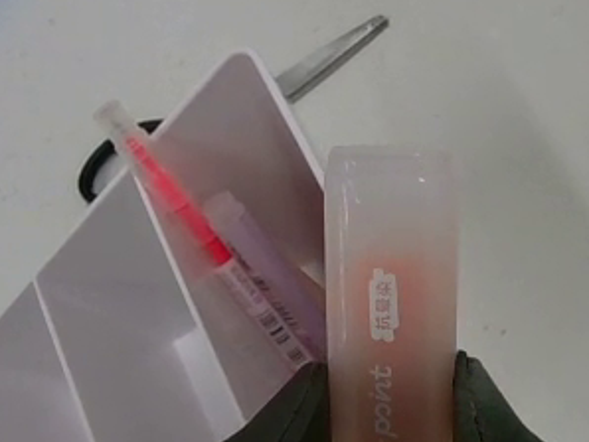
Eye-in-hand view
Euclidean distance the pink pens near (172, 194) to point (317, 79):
15.0 centimeters.
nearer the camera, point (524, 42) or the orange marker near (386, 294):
The orange marker near (386, 294).
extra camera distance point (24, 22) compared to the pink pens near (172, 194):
20.2 centimeters.
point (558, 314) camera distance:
28.8 centimeters.
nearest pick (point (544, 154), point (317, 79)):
Point (544, 154).
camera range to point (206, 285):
22.3 centimeters.
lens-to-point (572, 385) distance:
27.7 centimeters.
